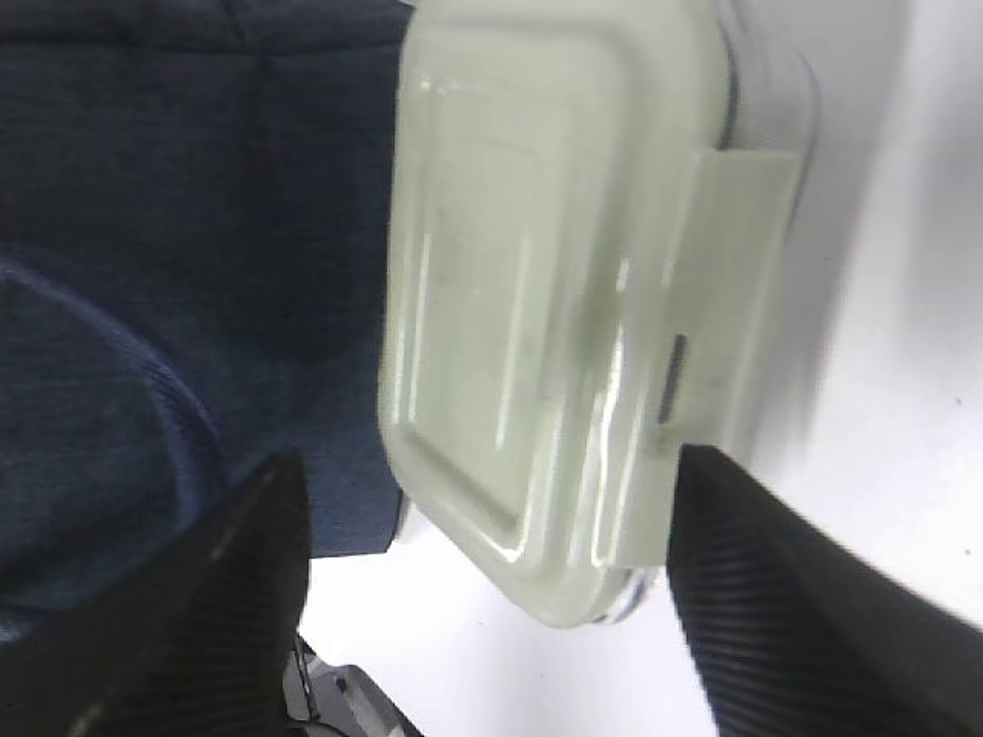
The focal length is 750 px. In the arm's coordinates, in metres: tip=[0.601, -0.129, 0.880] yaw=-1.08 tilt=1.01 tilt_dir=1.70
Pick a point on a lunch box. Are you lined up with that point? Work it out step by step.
Lunch box: pixel (553, 294)
Going straight down, the gripper lands at: (691, 450)
Gap right in the picture: about -0.022 m
Gap up in the picture: about 0.031 m
Picture right, in the arm's axes = (cos(yaw), sin(yaw)) = (cos(-1.08), sin(-1.08)) = (0.471, -0.882)
Picture up, in the arm's axes = (-sin(yaw), cos(yaw)) = (0.882, 0.471)
Move = gap right * picture right + gap up * picture up = -0.022 * (0.471, -0.882) + 0.031 * (0.882, 0.471) = (0.017, 0.034) m
Goal = tip + move = (0.601, -0.129) + (0.017, 0.034) = (0.618, -0.095) m
Distance to move = sqrt(0.017^2 + 0.034^2) = 0.038 m
Lined up (within 0.02 m)? 0.038 >= 0.02, so no
